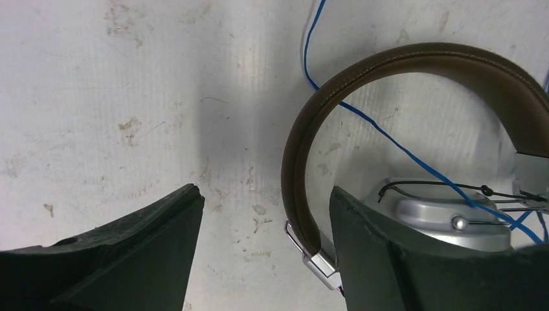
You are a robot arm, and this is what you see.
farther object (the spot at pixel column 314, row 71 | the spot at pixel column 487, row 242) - The spot at pixel column 314, row 71
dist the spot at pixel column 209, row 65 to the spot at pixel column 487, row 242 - 179 mm
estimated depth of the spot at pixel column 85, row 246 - 67 mm
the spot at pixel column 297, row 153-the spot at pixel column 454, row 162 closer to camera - The spot at pixel column 297, row 153
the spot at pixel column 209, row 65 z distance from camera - 175 mm
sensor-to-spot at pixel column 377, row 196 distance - 172 mm
